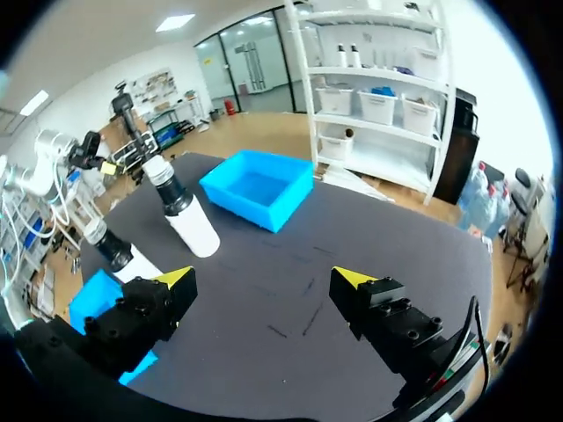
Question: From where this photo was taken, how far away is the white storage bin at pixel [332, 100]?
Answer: The depth is 1233 mm.

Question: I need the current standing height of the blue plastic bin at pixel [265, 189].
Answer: I'd say 73 mm.

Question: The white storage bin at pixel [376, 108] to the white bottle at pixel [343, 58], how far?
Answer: It's about 444 mm.

